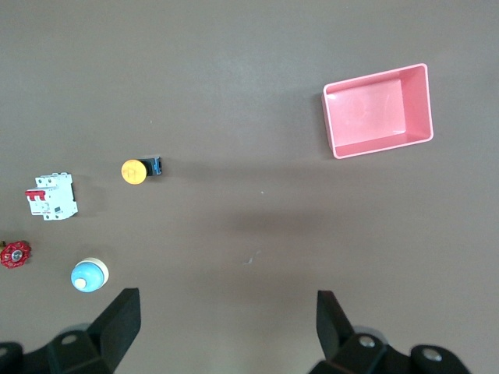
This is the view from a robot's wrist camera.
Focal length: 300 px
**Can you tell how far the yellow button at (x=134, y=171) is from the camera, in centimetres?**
About 46.5 cm.

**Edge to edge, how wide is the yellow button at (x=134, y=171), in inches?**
About 1.5 in.

